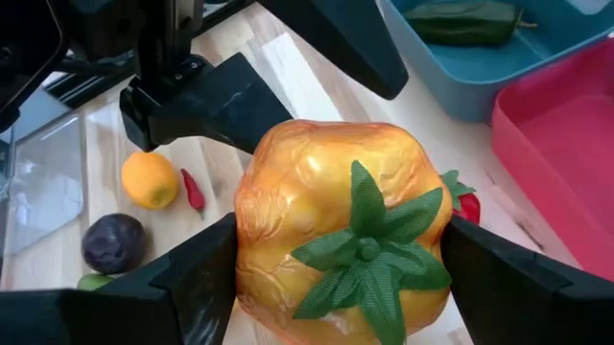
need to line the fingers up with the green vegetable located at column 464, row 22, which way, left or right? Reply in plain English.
The green vegetable located at column 464, row 22 lies to the gripper's right.
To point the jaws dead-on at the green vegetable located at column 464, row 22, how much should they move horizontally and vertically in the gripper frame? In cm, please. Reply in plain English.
The alignment correction needed for the green vegetable located at column 464, row 22 in the end effector's frame is 15.2 cm right and 9.1 cm up.
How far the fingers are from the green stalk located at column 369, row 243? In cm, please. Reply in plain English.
The distance from the fingertips to the green stalk located at column 369, row 243 is 2.5 cm.
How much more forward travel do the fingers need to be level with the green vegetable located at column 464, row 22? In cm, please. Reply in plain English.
The gripper's remaining advance to be level with the green vegetable located at column 464, row 22 is 27.1 cm.
